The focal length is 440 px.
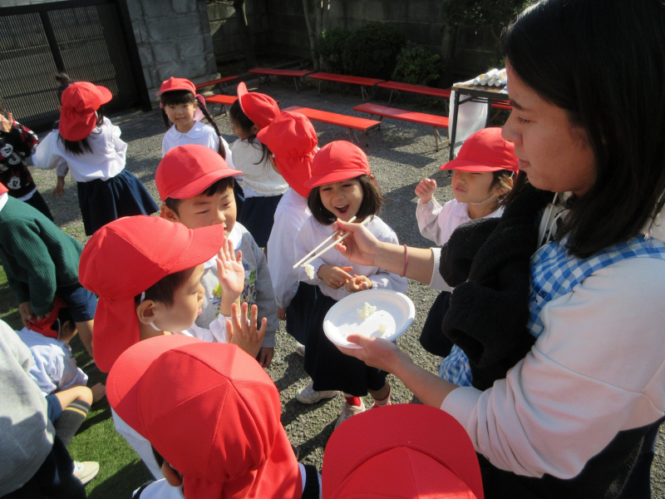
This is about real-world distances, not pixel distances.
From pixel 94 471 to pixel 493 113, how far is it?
8653 millimetres

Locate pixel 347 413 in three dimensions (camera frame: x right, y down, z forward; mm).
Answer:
(95, 1069, 2863)

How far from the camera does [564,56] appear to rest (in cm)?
88

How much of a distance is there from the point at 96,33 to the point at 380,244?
10517 millimetres

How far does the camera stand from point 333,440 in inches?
41.5

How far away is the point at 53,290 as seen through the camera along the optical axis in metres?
2.92

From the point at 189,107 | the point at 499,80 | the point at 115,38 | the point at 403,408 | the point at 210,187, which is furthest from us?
the point at 115,38

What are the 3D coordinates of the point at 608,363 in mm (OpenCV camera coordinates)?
(562, 232, 897)

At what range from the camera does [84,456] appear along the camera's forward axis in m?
2.81

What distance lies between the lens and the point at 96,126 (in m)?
4.57

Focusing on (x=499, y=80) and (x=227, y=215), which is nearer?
(x=227, y=215)

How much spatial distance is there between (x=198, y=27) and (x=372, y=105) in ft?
18.2

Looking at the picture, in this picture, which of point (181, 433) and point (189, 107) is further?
point (189, 107)

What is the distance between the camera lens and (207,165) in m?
2.55

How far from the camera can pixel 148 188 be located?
22.4 ft

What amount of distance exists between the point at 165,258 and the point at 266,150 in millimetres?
2572

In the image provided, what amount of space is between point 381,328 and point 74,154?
4.05 meters

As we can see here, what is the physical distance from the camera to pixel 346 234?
7.19 ft

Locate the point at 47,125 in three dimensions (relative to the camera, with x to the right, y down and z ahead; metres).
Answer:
(-6.17, -2.69, 9.53)

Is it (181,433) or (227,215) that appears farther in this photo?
(227,215)

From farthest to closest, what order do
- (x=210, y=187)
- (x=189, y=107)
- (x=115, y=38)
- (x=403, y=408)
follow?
(x=115, y=38), (x=189, y=107), (x=210, y=187), (x=403, y=408)

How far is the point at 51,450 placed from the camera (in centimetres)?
198

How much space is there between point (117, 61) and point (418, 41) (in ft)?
23.6
